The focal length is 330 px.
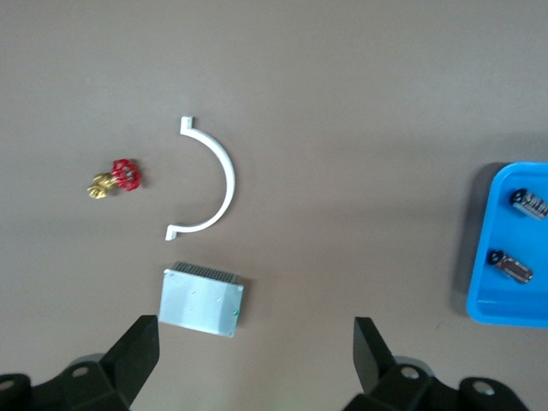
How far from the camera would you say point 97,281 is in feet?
1.931

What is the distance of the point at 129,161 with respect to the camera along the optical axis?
51.7 centimetres

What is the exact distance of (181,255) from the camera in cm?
56.8

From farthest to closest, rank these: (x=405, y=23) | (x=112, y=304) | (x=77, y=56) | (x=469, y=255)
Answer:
(x=112, y=304) > (x=469, y=255) > (x=77, y=56) > (x=405, y=23)

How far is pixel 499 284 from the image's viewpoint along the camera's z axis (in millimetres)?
551

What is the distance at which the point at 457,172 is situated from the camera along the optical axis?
0.511 m

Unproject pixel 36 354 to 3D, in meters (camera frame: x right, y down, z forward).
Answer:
(-0.462, 0.280, 0.633)

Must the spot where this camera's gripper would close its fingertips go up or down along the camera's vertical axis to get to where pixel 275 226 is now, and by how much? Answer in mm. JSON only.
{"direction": "up", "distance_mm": 34}

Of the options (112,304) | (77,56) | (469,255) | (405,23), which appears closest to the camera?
(405,23)

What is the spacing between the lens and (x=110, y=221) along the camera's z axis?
56.0cm

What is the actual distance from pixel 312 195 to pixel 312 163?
0.170 feet

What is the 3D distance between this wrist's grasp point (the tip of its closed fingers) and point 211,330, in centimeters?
43.0

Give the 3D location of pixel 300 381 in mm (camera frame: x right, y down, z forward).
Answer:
(44, 323, 619)

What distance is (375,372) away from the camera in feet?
0.385

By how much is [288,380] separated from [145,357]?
0.554m

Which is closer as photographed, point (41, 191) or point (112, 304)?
point (41, 191)

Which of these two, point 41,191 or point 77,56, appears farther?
point 41,191

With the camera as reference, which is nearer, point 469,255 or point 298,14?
point 298,14

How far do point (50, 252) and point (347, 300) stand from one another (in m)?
0.528

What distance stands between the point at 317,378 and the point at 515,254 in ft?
1.321

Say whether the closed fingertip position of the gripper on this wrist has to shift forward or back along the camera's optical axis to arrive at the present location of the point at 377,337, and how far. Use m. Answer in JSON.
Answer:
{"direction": "back", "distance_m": 0.035}

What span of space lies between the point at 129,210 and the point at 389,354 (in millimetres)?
523

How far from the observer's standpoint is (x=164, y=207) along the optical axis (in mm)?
549

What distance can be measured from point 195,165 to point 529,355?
666 mm

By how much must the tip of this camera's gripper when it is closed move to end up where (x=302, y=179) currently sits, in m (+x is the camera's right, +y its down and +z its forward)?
(0.051, -0.109, 0.361)

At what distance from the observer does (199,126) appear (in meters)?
0.513

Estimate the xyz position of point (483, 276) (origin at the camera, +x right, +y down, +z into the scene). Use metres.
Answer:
(0.344, 0.111, 0.548)
